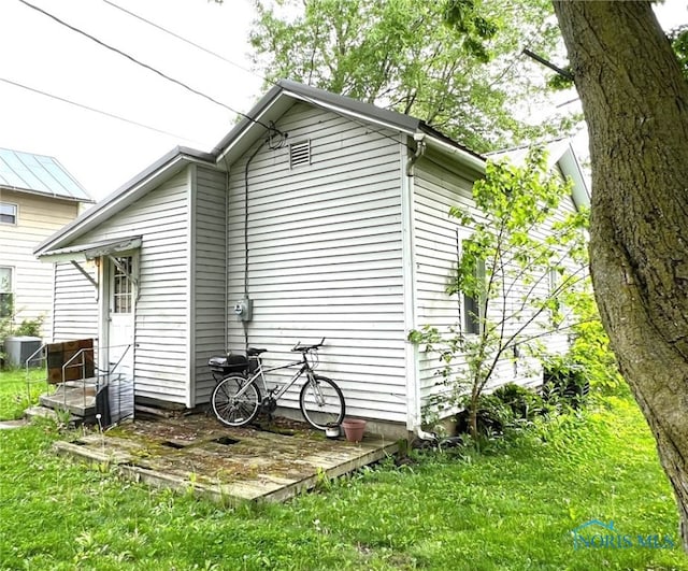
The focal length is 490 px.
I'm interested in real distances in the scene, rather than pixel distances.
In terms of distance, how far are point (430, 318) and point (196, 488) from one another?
3372mm

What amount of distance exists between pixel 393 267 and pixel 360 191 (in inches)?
43.9

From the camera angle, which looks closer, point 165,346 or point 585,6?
point 585,6

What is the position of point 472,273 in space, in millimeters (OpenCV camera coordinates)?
(1791, -165, 6828)

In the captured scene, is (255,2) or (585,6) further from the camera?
(255,2)

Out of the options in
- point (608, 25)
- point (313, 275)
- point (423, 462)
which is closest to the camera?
point (608, 25)

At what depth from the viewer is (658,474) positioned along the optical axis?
510cm

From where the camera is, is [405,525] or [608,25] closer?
[608,25]

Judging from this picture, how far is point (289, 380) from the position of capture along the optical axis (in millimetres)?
6902

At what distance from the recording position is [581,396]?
7.71m

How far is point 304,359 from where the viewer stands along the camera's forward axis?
6305 mm

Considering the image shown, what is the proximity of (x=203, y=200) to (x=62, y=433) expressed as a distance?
3733 mm

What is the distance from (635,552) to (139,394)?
7.03 metres

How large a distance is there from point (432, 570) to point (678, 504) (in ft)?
5.01

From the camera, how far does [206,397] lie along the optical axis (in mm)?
7355

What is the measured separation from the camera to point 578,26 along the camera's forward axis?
2.50m

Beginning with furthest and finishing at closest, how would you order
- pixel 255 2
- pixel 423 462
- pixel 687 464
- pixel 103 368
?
pixel 255 2 → pixel 103 368 → pixel 423 462 → pixel 687 464

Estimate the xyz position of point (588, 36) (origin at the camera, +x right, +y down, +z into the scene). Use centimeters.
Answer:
(122, -125, 245)

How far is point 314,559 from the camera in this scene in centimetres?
317

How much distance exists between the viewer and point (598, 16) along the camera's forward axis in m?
2.42

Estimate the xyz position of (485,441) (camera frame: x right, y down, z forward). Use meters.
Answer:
(1.74, 1.92, 6.03)

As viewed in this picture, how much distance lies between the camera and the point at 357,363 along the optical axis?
6227 millimetres

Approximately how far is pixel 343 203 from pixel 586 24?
422cm
